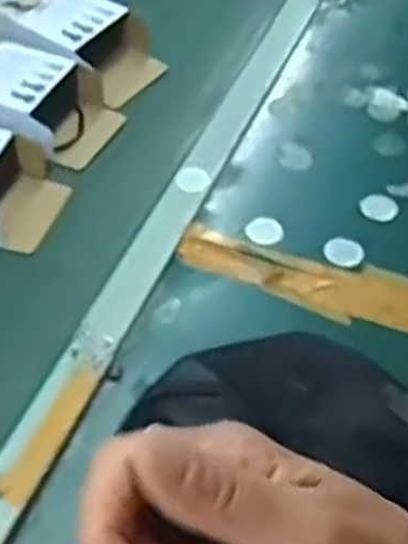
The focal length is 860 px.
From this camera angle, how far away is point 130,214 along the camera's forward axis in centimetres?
83.5

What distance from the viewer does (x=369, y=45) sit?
1.021 metres

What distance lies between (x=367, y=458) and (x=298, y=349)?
96 millimetres

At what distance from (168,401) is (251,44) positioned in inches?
21.00

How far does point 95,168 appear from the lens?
0.900 meters

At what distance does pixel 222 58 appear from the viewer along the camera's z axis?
3.368 feet

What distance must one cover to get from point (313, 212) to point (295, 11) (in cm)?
34.9

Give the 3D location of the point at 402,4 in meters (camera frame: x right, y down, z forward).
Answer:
(0.245, -0.330, 1.055)

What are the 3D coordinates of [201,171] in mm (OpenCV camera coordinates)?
(-2, -104, 878)

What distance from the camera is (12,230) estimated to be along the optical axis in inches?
33.00

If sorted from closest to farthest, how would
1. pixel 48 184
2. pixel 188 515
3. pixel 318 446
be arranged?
pixel 188 515, pixel 318 446, pixel 48 184

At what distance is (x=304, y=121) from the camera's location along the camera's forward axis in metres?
0.924

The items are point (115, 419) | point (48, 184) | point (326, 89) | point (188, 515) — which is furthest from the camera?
point (326, 89)

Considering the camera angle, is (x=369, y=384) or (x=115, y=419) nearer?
(x=369, y=384)

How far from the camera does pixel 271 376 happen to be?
0.648 m

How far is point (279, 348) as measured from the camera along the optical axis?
66.5cm

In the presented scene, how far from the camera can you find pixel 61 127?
0.890 metres

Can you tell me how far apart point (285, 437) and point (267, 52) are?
54.1cm

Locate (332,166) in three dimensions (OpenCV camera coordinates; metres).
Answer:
(0.131, -0.109, 0.881)

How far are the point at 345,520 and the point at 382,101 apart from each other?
0.758 meters

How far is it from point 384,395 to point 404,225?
0.260 meters

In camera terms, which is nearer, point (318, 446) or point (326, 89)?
point (318, 446)

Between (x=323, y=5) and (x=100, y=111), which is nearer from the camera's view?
(x=100, y=111)
